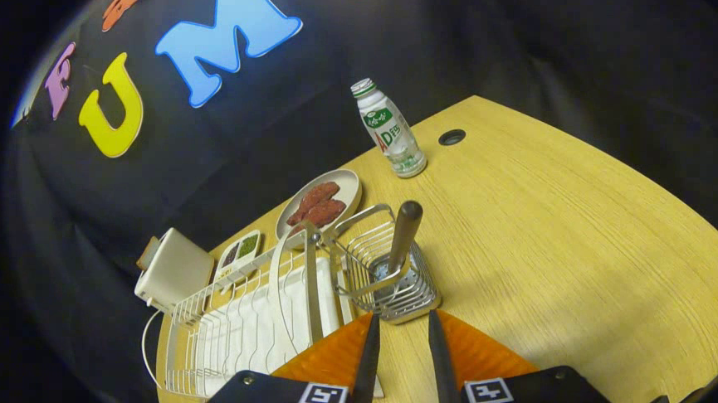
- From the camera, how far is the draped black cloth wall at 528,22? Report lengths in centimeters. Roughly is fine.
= 44
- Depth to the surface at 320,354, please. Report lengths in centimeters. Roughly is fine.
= 10
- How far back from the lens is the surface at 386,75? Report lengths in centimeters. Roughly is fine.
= 57
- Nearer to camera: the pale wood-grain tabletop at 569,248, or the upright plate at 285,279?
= pale wood-grain tabletop
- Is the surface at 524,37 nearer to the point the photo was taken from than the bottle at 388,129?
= no
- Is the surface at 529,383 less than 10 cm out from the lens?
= yes
